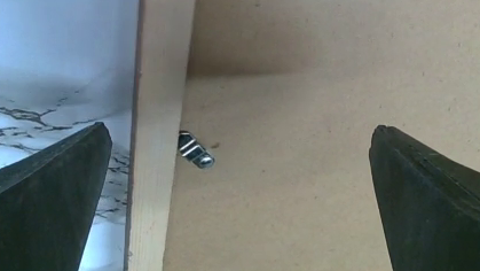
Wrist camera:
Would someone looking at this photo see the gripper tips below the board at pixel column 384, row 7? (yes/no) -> Yes.
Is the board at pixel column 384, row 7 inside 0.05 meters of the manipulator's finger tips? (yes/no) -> No.
